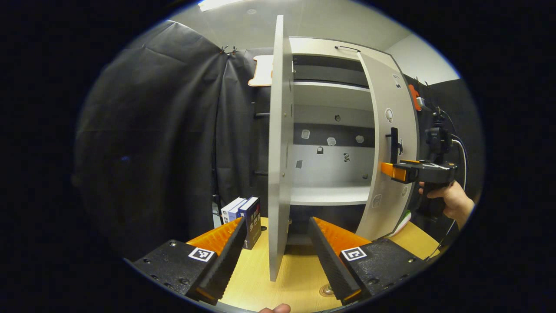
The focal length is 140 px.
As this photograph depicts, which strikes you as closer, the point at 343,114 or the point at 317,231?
the point at 317,231

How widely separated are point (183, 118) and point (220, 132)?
0.25 meters

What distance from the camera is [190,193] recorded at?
596 millimetres

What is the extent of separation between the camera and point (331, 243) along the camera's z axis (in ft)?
0.28

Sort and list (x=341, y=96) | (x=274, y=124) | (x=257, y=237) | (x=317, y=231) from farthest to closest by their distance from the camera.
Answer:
(x=257, y=237) > (x=341, y=96) > (x=274, y=124) > (x=317, y=231)

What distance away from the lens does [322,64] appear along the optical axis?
44.1 centimetres

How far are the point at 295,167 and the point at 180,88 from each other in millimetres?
695

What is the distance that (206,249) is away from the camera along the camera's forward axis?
6.9cm

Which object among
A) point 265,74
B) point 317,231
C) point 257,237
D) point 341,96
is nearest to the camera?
point 317,231

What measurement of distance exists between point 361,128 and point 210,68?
3.032ft

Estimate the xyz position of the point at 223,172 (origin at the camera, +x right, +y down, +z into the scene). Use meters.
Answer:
(-0.313, 0.093, 0.750)

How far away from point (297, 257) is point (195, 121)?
0.86 m

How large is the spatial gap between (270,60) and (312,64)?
0.38 m

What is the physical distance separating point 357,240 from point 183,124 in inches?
27.52

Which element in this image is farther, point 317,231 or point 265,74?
point 265,74

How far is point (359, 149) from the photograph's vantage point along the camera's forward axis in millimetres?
626

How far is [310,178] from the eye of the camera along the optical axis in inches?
26.37

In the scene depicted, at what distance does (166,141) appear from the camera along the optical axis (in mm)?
424

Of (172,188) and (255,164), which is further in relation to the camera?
(255,164)

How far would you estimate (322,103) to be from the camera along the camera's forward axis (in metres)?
0.59

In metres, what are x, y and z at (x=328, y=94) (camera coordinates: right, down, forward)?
(0.204, -0.293, 0.479)

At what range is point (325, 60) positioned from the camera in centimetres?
39.6

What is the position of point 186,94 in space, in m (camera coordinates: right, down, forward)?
(-0.414, -0.330, 0.471)
